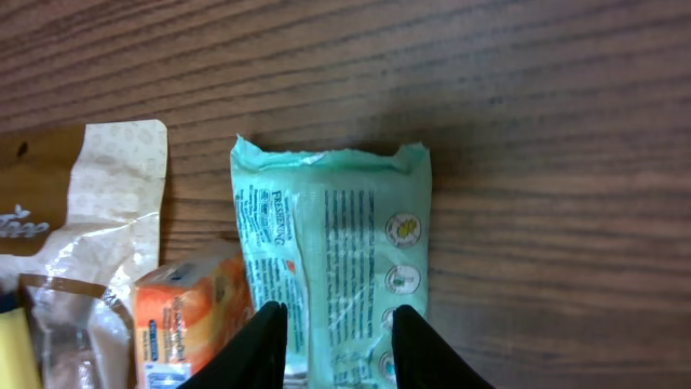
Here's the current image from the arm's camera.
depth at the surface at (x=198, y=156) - 16.1cm
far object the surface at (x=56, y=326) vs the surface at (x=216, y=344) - the surface at (x=56, y=326)
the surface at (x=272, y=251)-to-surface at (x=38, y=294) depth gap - 2.4cm
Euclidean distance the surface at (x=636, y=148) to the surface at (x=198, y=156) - 17.5cm
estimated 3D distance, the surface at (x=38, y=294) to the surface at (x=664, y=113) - 26.0cm
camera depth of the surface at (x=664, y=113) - 12.0cm
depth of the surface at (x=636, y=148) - 12.4cm
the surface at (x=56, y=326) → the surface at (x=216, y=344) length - 9.5cm
